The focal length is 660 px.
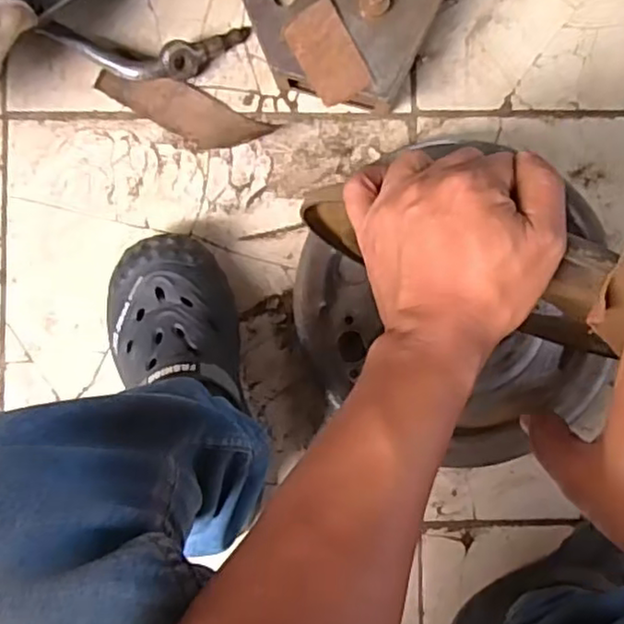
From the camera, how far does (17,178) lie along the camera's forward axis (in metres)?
0.652

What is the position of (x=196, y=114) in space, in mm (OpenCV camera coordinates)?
(-111, -189, 654)

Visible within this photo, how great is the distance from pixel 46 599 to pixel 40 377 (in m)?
0.472

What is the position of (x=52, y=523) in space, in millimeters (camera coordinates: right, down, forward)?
(-91, 75, 232)

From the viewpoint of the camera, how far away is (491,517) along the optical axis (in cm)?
62.5

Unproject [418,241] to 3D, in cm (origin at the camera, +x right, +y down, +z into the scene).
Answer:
(5.1, -3.3, 31.7)

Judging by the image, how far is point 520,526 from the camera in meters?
0.623

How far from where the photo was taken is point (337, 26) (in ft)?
1.951

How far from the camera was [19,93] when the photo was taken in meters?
0.652

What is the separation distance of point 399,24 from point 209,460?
0.410 meters

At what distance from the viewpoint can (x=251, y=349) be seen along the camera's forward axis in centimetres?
64.4

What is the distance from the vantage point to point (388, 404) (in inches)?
10.95

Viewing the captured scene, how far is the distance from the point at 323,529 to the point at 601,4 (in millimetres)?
637

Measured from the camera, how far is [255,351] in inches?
25.34

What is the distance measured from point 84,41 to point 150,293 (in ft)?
0.837

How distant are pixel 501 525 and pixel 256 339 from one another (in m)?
0.298

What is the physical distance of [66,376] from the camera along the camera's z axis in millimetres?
641
